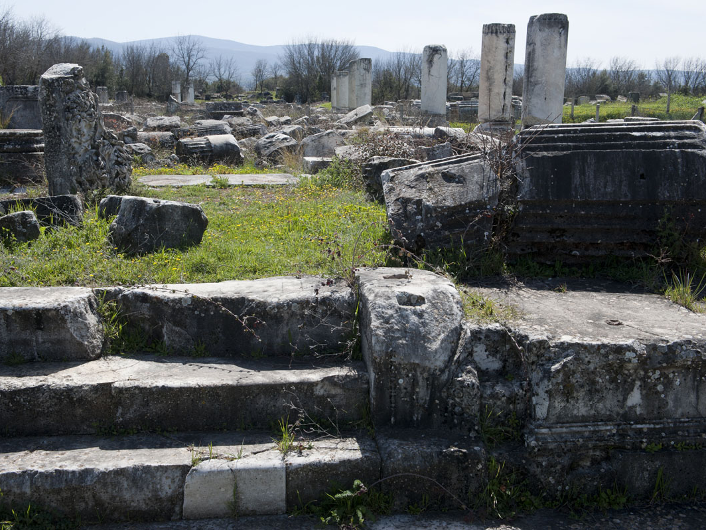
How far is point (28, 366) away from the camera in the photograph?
10.4 feet

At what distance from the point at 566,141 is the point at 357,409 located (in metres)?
2.46

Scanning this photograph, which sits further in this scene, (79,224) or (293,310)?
(79,224)

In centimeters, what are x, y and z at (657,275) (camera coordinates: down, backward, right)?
(7, -386, 204)

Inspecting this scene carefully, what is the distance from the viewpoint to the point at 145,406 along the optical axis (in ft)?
9.79

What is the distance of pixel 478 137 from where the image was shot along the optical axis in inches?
218

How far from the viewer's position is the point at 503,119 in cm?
1705

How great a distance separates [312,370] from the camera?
3198mm

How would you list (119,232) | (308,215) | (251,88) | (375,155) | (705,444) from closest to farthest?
(705,444) → (119,232) → (308,215) → (375,155) → (251,88)

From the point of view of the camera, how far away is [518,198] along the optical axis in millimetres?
3943

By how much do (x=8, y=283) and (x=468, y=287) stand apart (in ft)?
10.1

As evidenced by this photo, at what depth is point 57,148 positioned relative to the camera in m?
6.38

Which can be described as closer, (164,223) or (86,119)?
(164,223)

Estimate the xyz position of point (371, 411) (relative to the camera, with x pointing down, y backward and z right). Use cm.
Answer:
(78, -303, 10)

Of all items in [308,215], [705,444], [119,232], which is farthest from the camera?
[308,215]

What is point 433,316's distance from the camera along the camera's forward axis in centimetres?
301

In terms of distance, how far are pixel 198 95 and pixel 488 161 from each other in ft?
148

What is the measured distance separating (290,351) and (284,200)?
3.64 metres

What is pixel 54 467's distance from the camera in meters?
2.66

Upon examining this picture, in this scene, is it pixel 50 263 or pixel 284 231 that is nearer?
pixel 50 263

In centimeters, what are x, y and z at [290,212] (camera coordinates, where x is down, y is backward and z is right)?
(-55, -596, -66)

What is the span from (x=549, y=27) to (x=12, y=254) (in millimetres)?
13227

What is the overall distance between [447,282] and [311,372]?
94 cm
